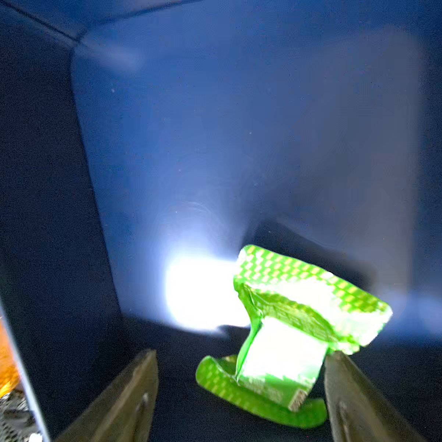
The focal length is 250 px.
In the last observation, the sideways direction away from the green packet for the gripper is left.
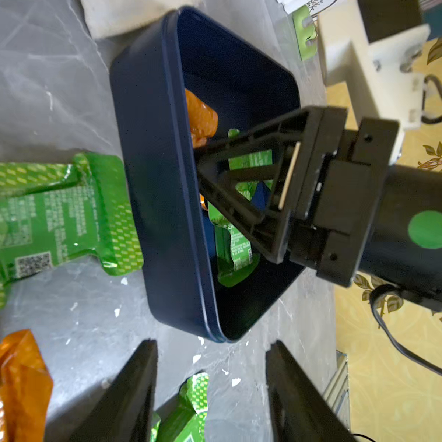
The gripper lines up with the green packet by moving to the left.
